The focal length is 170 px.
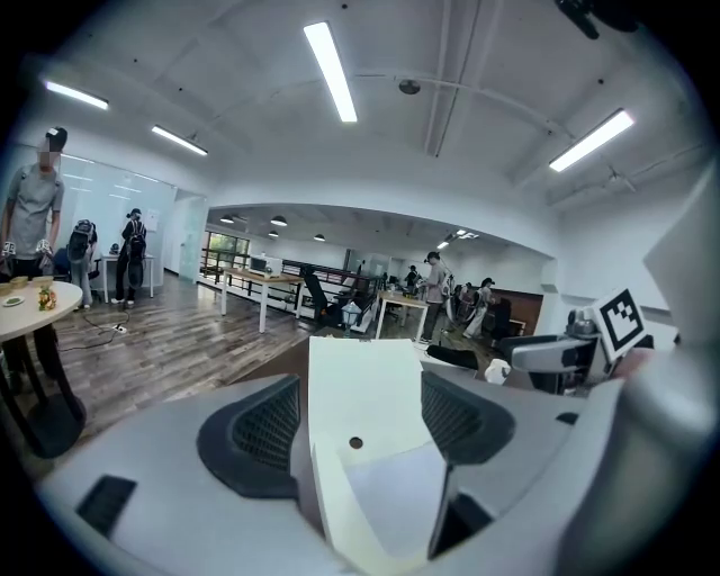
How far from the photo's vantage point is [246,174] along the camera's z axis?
311.0 cm

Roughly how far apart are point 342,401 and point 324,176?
3.493 m

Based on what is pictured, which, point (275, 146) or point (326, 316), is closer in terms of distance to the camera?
point (326, 316)

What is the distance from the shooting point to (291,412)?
0.081m

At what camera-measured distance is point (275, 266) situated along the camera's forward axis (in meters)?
2.166

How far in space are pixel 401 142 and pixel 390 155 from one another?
1.072 ft

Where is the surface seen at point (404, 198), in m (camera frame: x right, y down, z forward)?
(0.690, -1.537, 2.616)

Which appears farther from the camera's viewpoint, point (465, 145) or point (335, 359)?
point (465, 145)

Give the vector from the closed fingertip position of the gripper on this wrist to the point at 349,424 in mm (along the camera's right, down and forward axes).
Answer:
(-36, 220, 180)

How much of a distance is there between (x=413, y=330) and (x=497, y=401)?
371.6 centimetres

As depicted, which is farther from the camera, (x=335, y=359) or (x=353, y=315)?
(x=353, y=315)

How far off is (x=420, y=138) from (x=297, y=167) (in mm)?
2366

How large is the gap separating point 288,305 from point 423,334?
267.1 centimetres

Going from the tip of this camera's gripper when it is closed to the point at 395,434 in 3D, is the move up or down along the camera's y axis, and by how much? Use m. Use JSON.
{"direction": "down", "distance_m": 0.250}

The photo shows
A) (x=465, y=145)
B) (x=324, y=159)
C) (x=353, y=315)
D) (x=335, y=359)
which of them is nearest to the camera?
(x=335, y=359)

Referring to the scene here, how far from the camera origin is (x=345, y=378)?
0.375 metres

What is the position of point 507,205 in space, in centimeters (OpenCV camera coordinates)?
(257.7, -151.2, 230.3)

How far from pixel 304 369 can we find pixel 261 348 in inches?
67.95

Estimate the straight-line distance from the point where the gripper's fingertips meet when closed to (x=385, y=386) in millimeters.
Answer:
340

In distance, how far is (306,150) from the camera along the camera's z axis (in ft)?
9.054

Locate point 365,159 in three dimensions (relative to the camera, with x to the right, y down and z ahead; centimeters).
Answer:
(3.1, -235.9, 262.3)

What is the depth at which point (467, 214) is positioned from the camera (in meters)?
2.461

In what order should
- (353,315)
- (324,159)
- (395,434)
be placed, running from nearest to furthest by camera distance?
(395,434)
(353,315)
(324,159)

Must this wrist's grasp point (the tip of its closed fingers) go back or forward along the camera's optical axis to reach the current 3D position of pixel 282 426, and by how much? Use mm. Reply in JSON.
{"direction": "back", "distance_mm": 39}

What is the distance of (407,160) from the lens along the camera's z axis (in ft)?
8.227

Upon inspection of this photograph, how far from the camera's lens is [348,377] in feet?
1.244

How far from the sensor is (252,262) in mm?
2178
